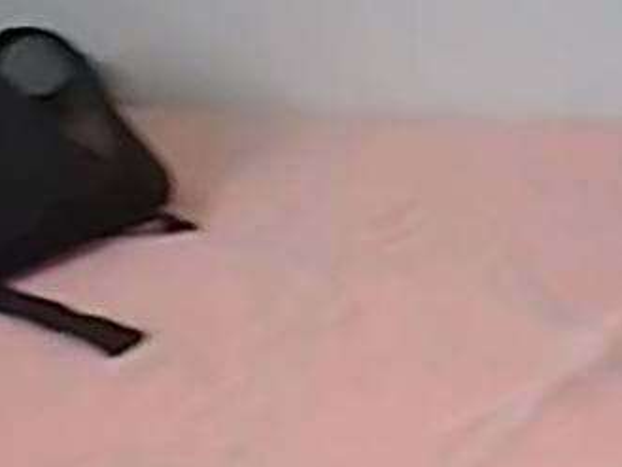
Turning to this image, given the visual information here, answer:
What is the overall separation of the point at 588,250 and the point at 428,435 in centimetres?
17.0

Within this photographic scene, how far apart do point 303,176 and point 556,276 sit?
0.182m

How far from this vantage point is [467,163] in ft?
2.623

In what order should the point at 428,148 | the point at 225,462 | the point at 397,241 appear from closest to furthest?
the point at 225,462, the point at 397,241, the point at 428,148

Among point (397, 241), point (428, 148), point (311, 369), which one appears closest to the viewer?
point (311, 369)

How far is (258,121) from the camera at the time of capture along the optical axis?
0.853 metres

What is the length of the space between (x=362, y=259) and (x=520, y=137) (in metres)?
0.147

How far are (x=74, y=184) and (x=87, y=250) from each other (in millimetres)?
41

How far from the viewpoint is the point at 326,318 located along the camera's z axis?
67.6 centimetres

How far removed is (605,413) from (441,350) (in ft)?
0.280

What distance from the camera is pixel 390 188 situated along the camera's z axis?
2.594 feet

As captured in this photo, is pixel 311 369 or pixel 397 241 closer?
pixel 311 369

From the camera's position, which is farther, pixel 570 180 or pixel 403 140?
pixel 403 140

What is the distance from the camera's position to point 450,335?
0.652 m

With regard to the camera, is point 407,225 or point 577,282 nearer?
point 577,282

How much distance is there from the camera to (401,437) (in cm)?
58.1

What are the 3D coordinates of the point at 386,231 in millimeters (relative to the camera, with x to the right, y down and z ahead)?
(41, -1, 747)

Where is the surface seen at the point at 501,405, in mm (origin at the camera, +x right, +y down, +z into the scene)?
(81, 74, 601)

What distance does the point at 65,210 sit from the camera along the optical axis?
2.347 feet

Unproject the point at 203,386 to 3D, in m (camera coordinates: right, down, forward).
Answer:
(-0.049, 0.069, 0.617)

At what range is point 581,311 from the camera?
66.3 centimetres

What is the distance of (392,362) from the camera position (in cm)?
63.5

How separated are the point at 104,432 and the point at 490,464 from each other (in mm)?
161
